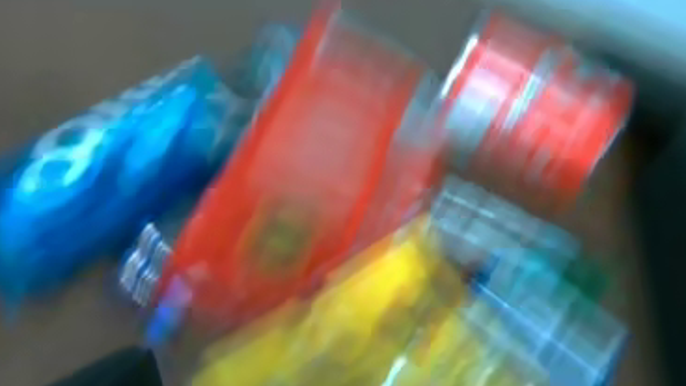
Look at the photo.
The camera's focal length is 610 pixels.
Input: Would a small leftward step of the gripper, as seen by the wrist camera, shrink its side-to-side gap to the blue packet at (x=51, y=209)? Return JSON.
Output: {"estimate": "yes"}
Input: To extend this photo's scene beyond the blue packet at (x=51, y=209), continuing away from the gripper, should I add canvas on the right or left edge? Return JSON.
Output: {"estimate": "left"}
